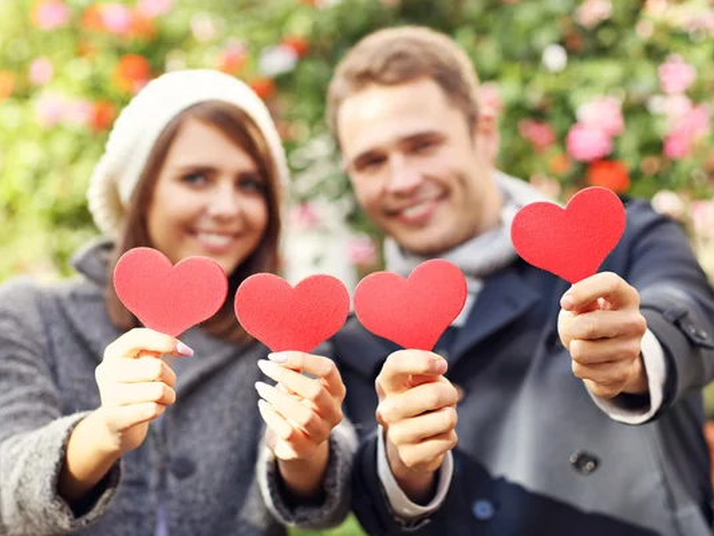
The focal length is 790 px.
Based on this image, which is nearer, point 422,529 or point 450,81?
point 422,529

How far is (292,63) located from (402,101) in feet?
3.82

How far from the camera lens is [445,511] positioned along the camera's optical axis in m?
1.36

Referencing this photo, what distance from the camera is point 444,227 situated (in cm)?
159

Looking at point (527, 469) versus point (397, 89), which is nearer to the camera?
point (527, 469)

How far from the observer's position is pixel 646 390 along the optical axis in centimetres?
112

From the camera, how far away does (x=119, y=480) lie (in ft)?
3.74

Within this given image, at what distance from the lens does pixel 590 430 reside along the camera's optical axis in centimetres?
134

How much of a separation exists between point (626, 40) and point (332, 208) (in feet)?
4.11

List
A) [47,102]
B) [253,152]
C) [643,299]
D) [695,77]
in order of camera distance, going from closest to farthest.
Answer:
[643,299]
[253,152]
[695,77]
[47,102]

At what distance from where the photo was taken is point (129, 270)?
1.03m

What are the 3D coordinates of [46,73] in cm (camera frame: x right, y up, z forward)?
(-116, 73, 294)

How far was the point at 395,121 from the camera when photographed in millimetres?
1582

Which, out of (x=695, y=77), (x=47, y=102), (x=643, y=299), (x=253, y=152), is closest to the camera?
(x=643, y=299)

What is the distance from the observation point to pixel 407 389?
0.99 m

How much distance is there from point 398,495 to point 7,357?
27.9 inches

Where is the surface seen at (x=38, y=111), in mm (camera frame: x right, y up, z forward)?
(-1158, 567, 2873)

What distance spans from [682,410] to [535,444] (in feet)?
1.03

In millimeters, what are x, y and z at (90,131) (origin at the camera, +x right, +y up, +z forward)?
(-978, 499, 2897)

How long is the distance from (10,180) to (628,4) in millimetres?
2287

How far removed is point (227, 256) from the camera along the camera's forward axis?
4.91 feet

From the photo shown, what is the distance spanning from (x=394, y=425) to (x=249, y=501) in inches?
20.5

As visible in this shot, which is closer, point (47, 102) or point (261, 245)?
point (261, 245)
